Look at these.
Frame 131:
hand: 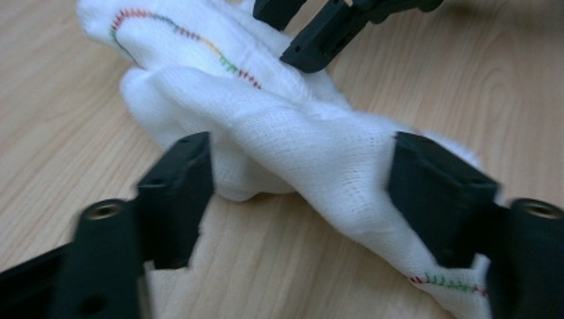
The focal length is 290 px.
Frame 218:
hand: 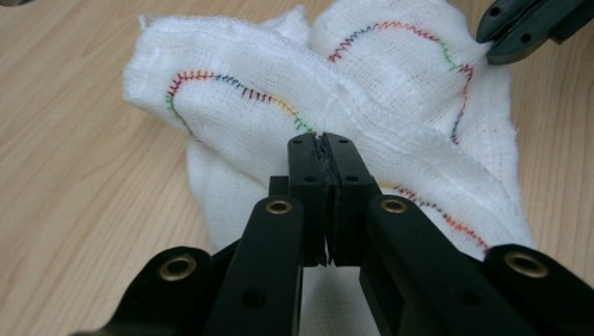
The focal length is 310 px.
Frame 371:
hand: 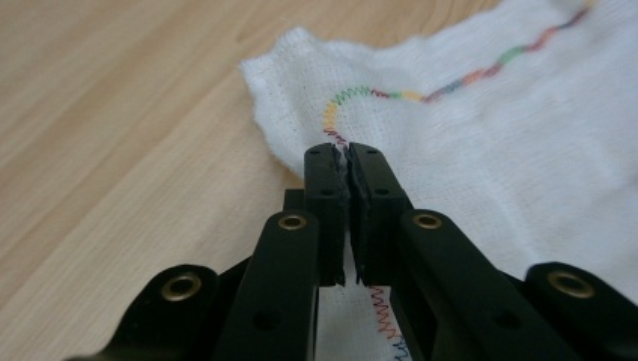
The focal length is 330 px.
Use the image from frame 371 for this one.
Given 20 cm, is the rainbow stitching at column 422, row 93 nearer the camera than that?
Yes
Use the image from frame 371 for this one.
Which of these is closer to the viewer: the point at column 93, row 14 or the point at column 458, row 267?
The point at column 458, row 267 is closer to the camera.
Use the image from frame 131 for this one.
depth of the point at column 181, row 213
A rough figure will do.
Maybe 7 cm.
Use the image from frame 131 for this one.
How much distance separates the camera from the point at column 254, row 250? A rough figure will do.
It's 13 cm away.
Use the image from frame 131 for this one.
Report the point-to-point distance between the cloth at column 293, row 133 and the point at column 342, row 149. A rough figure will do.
Straight line: 2 cm.
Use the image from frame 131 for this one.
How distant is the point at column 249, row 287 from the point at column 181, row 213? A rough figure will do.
The distance is about 7 cm.
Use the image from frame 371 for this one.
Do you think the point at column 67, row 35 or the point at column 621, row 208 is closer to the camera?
The point at column 621, row 208 is nearer the lens.
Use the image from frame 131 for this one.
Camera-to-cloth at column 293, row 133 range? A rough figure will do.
That's 9 cm.
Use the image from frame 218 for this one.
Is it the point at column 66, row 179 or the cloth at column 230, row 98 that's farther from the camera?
The point at column 66, row 179 is further.
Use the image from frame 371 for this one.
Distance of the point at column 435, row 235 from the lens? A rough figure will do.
Around 7 cm.
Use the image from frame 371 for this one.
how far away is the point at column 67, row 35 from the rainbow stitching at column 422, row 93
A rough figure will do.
Approximately 18 cm.
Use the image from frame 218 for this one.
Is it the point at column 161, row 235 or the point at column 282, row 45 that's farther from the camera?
The point at column 161, row 235 is further.
